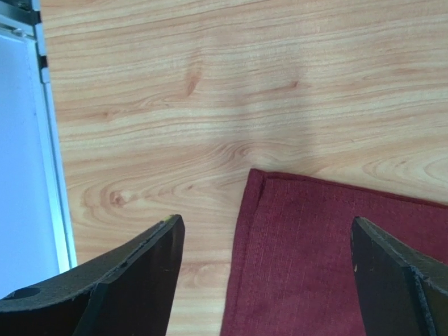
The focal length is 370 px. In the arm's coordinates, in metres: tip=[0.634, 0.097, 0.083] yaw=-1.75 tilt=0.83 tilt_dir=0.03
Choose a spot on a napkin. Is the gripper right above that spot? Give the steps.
Napkin: pixel (327, 270)
Where the gripper would land: (292, 205)
Offset right in the picture ≈ 0.021 m
Offset up in the picture ≈ -0.037 m
Picture right, in the arm's axes = (cos(yaw), sin(yaw)) = (cos(-1.75), sin(-1.75)) = (-0.178, -0.984)
Picture up, in the arm's axes = (-sin(yaw), cos(yaw)) = (0.984, -0.178)
Move = offset right × picture right + offset up × picture up = 0.021 × (-0.178, -0.984) + (-0.037) × (0.984, -0.178) = (-0.040, -0.014) m
New position = tip + move = (0.634, 0.097) + (-0.040, -0.014) = (0.594, 0.083) m
Length of the move = √((-0.040)² + (-0.014)²) = 0.042 m
Lined up (within 0.02 m)? 0.042 ≥ 0.02, so no
